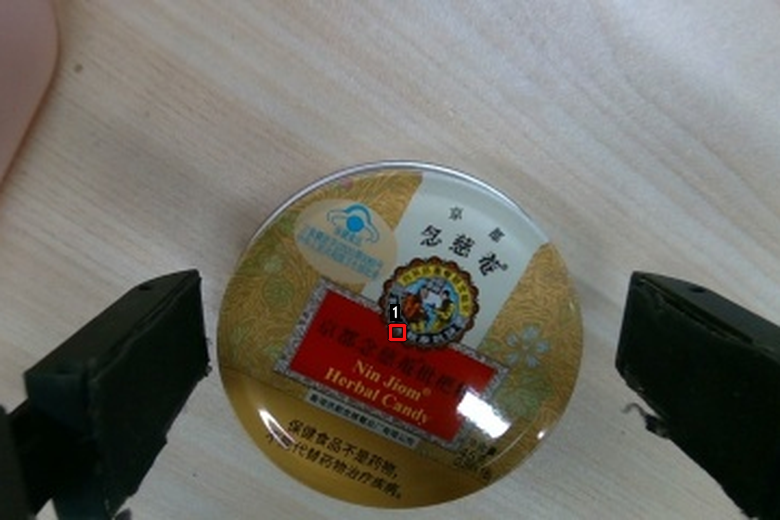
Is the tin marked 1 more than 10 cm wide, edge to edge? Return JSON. {"answer": false}
